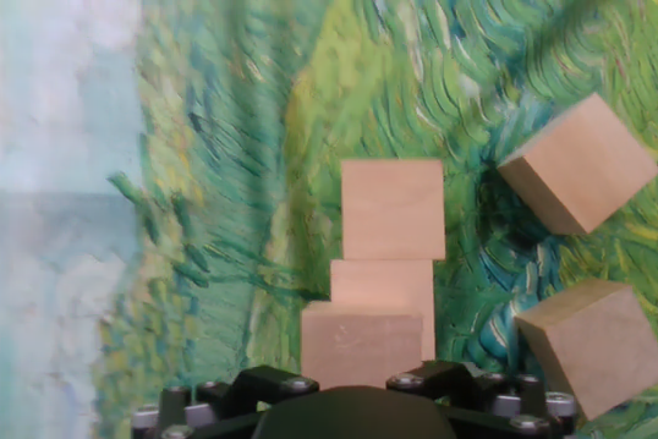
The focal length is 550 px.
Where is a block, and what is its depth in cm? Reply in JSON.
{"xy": [582, 166], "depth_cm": 32.6}
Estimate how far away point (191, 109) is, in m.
0.379
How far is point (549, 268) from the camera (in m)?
0.379
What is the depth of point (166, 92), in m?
0.380
